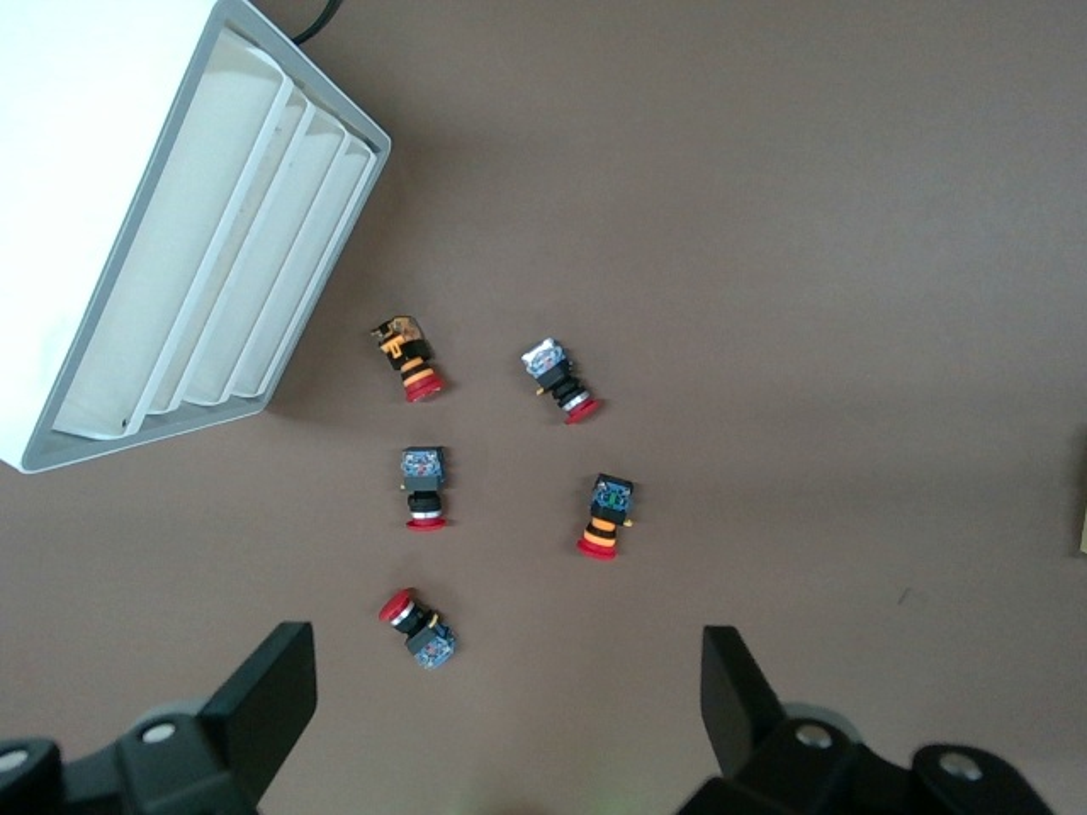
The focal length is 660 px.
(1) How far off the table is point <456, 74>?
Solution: Relative to the table, the height of point <456, 74> is 0.000 meters.
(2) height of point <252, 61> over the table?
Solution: Measured up from the table, point <252, 61> is at 0.239 meters.
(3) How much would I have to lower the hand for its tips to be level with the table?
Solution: The fingertips are 0.469 meters off the table.
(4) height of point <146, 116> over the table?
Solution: Relative to the table, the height of point <146, 116> is 0.286 meters.
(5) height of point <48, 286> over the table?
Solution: Point <48, 286> is 0.285 meters above the table.
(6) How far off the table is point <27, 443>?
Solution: Measured up from the table, point <27, 443> is at 0.286 meters.
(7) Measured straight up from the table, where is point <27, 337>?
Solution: Point <27, 337> is 0.285 meters above the table.
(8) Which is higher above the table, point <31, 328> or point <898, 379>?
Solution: Of point <31, 328> and point <898, 379>, point <31, 328> is higher.
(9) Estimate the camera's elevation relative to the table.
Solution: The camera is 0.623 meters above the table.
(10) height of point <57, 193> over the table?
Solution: Measured up from the table, point <57, 193> is at 0.285 meters.
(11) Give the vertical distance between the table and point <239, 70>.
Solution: Measured up from the table, point <239, 70> is at 0.244 meters.
